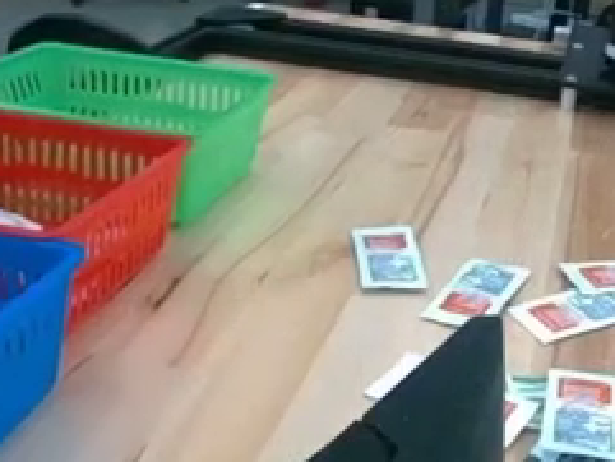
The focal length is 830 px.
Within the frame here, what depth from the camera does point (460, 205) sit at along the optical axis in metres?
0.481

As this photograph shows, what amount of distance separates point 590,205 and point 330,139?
0.184 meters

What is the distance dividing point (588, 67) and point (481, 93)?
0.090 meters

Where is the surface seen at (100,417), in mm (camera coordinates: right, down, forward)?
(-72, 67, 326)

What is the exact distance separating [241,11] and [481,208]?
39.3 centimetres

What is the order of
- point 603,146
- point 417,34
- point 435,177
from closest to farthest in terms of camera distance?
point 435,177 → point 603,146 → point 417,34

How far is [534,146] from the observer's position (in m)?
0.561

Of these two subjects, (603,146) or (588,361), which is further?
(603,146)

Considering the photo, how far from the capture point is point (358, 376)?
0.340 metres

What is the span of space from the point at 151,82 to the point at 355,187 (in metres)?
0.141

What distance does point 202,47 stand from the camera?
735mm

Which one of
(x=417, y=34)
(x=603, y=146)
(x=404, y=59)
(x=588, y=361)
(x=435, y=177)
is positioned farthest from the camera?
(x=417, y=34)

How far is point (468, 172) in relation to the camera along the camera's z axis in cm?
52.4

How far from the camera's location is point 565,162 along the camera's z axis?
538 millimetres

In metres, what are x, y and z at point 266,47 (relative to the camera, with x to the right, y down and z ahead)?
(-0.032, -0.158, 0.734)

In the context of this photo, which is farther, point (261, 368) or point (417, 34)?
point (417, 34)

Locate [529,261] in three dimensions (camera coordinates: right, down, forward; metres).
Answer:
(0.116, 0.016, 0.421)

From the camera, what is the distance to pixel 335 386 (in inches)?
13.23

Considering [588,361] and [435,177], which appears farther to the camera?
[435,177]

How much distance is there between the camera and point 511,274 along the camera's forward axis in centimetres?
40.9

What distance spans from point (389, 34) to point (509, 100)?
149mm

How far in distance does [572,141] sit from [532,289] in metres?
0.217

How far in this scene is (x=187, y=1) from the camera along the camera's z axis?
12.969 ft
